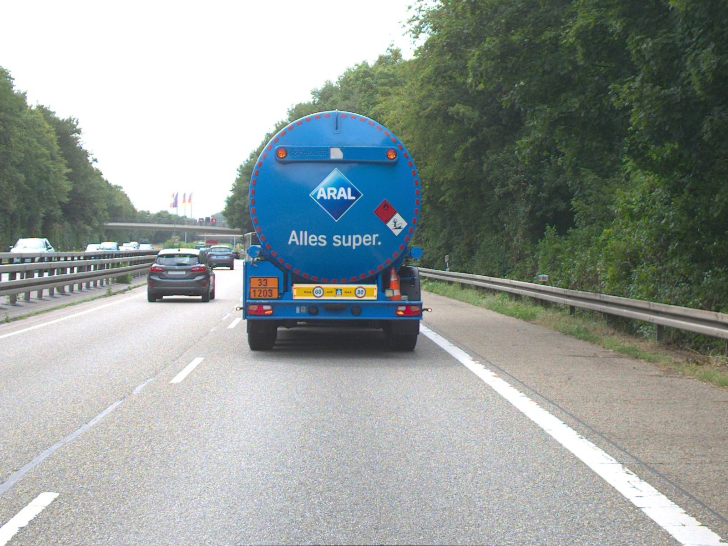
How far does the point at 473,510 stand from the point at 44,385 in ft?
28.6

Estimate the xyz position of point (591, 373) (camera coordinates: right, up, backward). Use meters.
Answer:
(2.79, -1.23, -19.15)

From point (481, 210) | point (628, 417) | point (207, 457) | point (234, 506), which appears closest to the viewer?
point (234, 506)

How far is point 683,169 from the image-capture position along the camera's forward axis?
98.0ft

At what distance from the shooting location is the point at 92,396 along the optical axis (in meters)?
15.7

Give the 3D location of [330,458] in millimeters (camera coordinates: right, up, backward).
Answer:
(-245, -1341, -11353)

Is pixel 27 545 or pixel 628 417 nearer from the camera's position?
pixel 27 545

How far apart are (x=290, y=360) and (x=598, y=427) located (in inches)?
322

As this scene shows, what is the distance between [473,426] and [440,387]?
374 centimetres

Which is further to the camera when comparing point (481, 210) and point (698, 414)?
point (481, 210)

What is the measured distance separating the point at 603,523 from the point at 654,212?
93.6ft

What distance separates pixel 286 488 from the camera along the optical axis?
32.6ft

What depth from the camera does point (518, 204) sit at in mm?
63364

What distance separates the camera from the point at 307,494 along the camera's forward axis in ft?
31.6

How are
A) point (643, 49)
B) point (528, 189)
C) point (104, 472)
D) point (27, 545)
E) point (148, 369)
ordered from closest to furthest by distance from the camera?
point (27, 545) → point (104, 472) → point (148, 369) → point (643, 49) → point (528, 189)

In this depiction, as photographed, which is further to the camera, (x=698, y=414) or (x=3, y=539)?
(x=698, y=414)

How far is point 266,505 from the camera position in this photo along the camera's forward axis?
920 centimetres

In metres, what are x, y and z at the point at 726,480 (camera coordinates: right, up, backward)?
(2.43, -1.38, -10.47)

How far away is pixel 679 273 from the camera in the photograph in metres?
33.7

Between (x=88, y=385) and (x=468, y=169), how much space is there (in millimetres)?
42694

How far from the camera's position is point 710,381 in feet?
59.4

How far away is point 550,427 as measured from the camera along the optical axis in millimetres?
13386

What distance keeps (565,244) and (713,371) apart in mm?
30185
